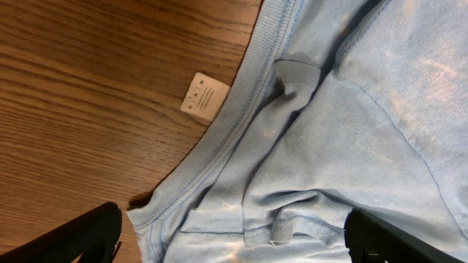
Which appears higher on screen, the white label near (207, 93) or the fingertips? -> the white label near (207, 93)
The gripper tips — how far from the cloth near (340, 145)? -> 8.9 centimeters
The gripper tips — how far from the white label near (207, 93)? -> 7.9 centimeters
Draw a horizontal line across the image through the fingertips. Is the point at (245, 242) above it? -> no
